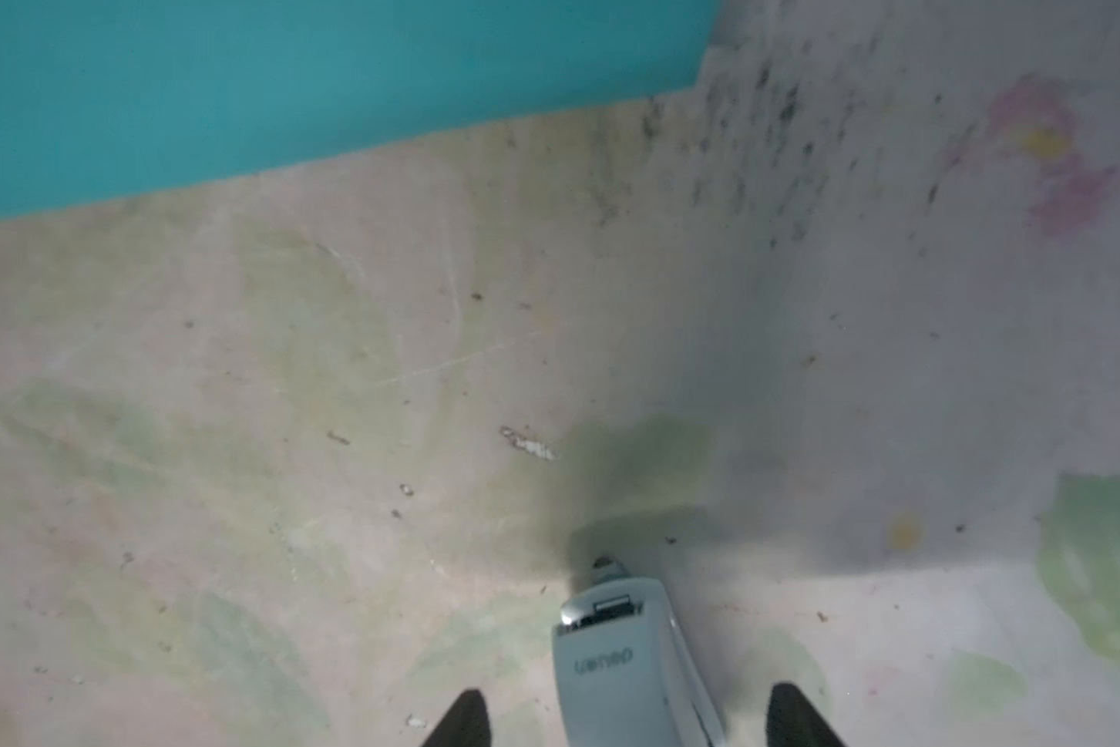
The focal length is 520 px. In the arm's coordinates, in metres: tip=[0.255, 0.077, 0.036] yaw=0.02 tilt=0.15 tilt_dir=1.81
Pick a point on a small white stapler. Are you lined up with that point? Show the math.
Small white stapler: at (637, 718)
Where the gripper would land: (619, 709)
Offset right in the picture ≈ 0.003 m
Offset up in the picture ≈ 0.003 m
Picture right, in the arm's axes = (cos(yaw), sin(yaw)) = (cos(0.02), sin(0.02)) = (1.000, 0.020)
Picture up, in the arm's axes = (-sin(yaw), cos(yaw)) = (-0.020, 1.000)
Move = offset right * picture right + offset up * picture up = 0.003 * (1.000, 0.020) + 0.003 * (-0.020, 1.000) = (0.003, 0.003) m
Target = tip + move = (0.255, 0.077) + (0.003, 0.003) = (0.258, 0.080) m
Length of the move = sqrt(0.003^2 + 0.003^2) = 0.004 m
Lined up (within 0.02 m)? 0.004 < 0.02, so yes
